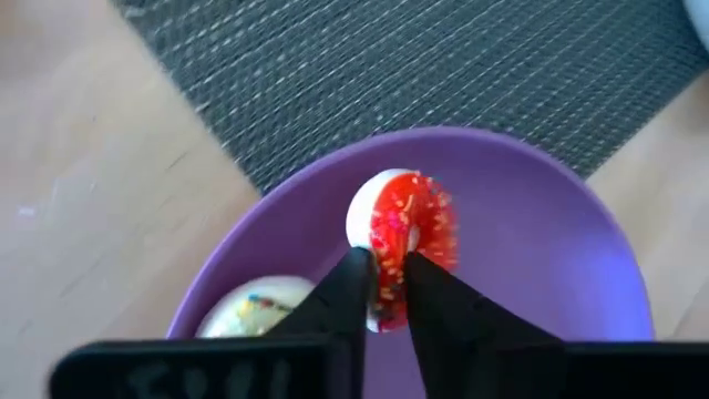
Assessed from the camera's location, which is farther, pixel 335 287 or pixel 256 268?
pixel 256 268

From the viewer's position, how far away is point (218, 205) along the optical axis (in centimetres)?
13.7

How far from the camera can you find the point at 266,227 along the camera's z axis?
12.8 centimetres

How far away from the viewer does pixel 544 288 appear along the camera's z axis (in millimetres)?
175

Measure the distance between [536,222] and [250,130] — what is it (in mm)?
133

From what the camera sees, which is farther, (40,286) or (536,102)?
(536,102)

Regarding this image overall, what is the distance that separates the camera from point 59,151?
0.120 meters

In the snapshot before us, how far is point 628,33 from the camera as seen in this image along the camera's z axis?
216 mm

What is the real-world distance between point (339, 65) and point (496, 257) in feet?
0.370

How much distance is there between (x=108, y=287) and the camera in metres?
0.125

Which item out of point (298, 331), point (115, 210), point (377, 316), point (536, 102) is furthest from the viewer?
point (536, 102)

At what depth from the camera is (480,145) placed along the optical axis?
14.6cm

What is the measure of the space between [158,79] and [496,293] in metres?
0.169

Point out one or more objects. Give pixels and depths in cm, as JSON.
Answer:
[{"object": "white donut", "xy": [257, 310], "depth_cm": 11.1}, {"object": "red donut", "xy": [404, 235], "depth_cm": 10.3}, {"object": "purple plate", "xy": [554, 239], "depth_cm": 16.8}]

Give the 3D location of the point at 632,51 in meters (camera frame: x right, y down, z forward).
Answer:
(0.167, -0.092, 0.216)

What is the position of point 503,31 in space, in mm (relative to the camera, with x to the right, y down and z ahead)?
(75, -88, 183)

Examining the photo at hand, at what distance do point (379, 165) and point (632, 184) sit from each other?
17.9cm

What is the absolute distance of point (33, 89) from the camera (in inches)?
4.67
